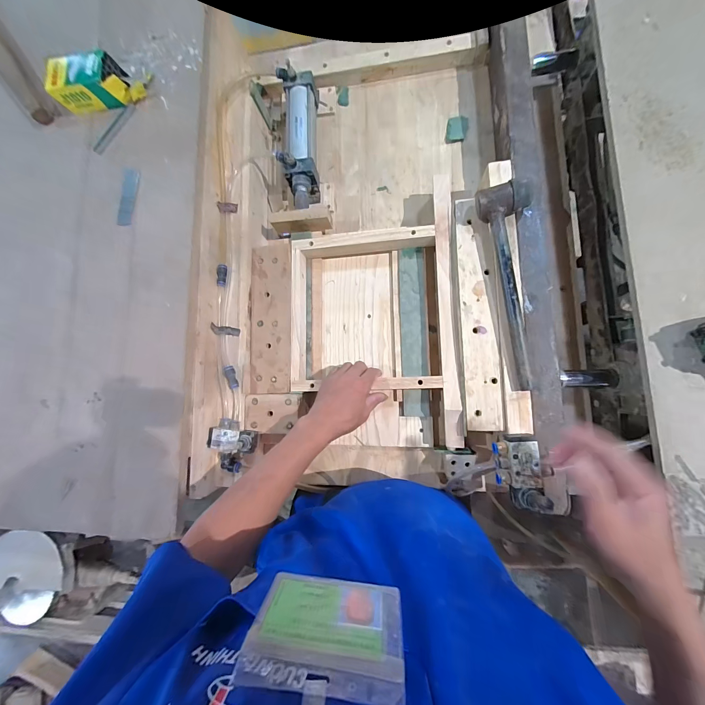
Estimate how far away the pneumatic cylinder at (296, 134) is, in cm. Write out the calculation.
Endpoints: (294, 69), (295, 208)
Physical size ≈ 28.3 cm
Size in the image = √((295 - 294)² + (208 - 69)²) = 139 px
Focal length ≈ 300 px
Distance from the camera = focal length × physical size / size in the image = 300 × 28.3 / 139 = 61.1 cm
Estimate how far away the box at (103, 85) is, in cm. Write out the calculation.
Endpoints: (50, 96), (149, 78)
Physical size ≈ 18.2 cm
Size in the image = √((149 - 50)² + (96 - 78)²) = 101 px
Distance from the camera = focal length × physical size / size in the image = 300 × 18.2 / 101 = 54.1 cm
